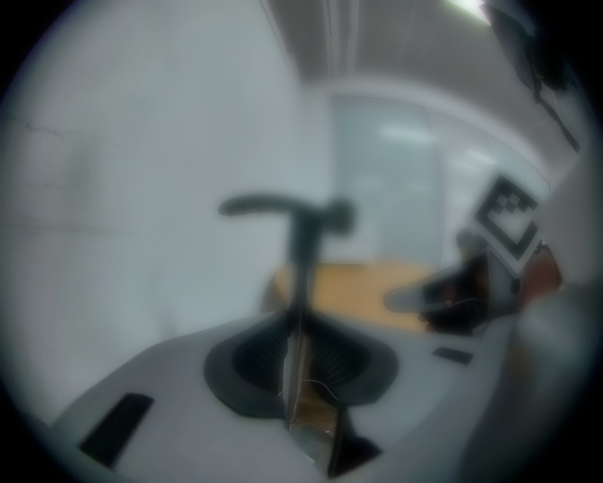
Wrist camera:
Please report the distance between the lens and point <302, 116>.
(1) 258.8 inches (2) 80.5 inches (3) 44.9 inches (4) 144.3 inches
3

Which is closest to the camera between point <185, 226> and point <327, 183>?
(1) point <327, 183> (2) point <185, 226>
2

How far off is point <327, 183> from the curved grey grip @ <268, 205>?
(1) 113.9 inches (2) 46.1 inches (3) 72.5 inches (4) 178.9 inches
2

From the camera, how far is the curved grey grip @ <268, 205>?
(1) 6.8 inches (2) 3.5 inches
2

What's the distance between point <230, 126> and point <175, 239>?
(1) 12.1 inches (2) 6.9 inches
1

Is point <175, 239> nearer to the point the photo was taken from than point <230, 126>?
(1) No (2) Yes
2

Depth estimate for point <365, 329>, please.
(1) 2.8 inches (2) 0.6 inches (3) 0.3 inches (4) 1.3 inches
1

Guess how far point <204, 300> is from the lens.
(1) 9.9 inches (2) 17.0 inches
1

